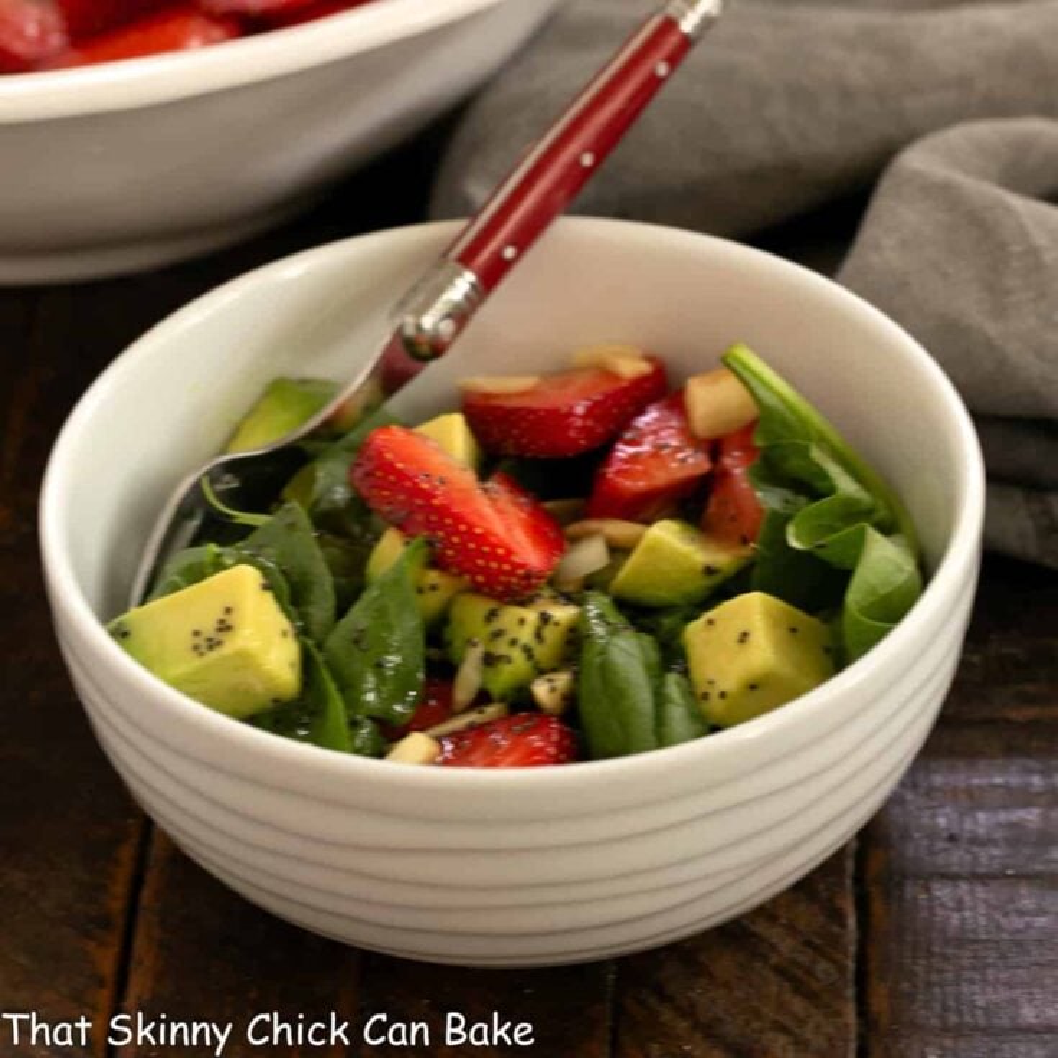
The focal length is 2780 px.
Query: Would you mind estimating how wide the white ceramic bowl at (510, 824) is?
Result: Approximately 0.137 meters.
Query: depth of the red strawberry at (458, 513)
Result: Approximately 0.457 meters.
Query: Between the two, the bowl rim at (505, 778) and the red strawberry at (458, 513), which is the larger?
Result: The bowl rim.
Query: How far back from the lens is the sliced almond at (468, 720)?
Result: Approximately 0.443 meters.
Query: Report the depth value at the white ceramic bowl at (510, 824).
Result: Approximately 0.395 meters.
